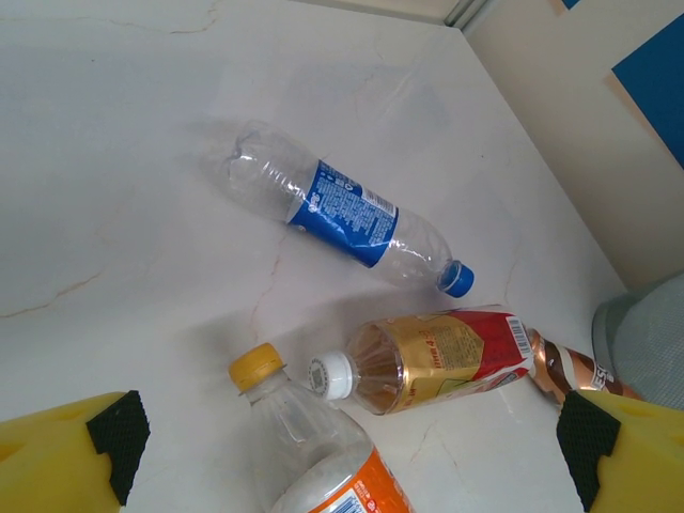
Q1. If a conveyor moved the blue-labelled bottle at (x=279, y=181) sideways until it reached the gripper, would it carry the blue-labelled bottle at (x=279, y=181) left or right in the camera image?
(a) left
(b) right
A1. (b)

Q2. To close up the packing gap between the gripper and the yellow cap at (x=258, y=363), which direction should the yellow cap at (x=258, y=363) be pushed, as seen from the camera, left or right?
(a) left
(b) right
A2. (b)

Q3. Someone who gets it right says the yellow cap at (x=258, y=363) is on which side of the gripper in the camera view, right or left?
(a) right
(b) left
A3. (b)

